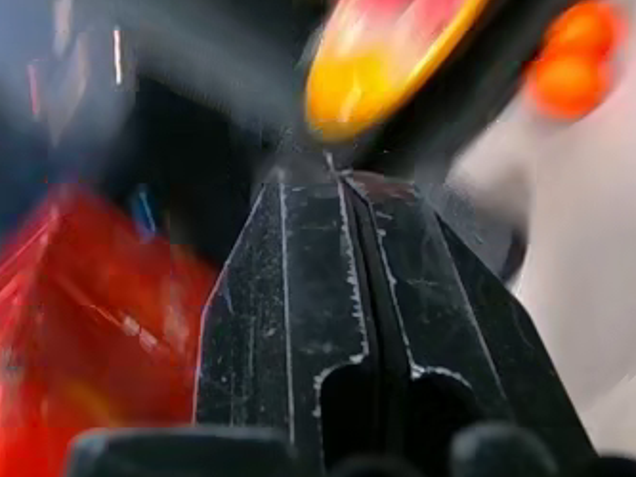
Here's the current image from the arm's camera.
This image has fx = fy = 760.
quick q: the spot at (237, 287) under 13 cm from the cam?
yes

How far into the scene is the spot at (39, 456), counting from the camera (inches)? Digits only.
5

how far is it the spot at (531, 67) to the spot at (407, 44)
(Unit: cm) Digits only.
8

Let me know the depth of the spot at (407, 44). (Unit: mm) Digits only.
445

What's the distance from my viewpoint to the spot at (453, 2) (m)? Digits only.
0.42

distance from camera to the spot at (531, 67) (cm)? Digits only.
45

